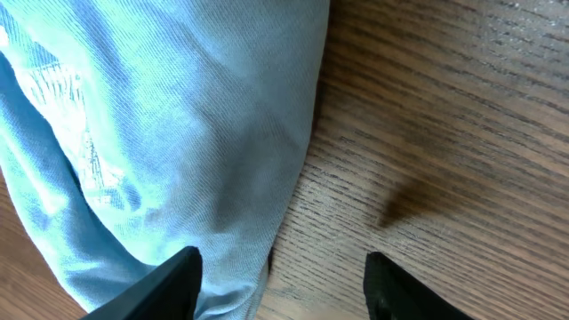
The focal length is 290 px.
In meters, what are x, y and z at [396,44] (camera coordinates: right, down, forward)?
(0.031, -0.033, 0.080)

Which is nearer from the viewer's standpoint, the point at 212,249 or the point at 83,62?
the point at 83,62

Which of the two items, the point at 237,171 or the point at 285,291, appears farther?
the point at 285,291

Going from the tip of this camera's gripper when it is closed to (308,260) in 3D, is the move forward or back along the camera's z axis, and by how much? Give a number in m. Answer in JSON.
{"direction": "forward", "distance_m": 0.028}

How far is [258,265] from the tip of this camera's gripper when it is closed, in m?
0.023

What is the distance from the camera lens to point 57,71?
0.092 m

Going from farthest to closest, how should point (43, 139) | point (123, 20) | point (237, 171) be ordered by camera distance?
point (43, 139) > point (237, 171) > point (123, 20)

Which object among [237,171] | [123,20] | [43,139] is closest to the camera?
[123,20]

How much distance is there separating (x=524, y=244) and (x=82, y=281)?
175 mm

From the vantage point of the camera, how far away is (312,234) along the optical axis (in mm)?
117

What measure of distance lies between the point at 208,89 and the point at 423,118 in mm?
62

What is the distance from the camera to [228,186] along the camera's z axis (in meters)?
0.093

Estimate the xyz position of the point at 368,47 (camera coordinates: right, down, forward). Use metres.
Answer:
(0.024, -0.033, 0.083)

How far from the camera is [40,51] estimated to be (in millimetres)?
91

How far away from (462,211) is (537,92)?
4.0 centimetres

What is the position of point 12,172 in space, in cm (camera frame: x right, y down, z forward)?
(-11.7, 0.5, 12.3)

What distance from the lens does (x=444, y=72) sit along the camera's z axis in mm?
79

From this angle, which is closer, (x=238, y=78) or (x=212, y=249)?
(x=238, y=78)

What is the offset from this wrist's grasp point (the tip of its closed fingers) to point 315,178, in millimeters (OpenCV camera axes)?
(12, -27, 10)

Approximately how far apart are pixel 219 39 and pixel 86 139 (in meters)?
0.066

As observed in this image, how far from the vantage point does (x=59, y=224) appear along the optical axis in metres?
0.122

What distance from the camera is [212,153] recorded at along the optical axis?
85 millimetres

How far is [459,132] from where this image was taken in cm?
8.4

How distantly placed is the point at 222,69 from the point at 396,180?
0.065 metres

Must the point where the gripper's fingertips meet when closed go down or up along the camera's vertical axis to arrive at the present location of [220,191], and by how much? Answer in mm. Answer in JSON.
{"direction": "up", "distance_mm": 24}

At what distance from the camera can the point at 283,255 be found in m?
0.127

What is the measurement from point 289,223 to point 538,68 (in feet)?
0.300
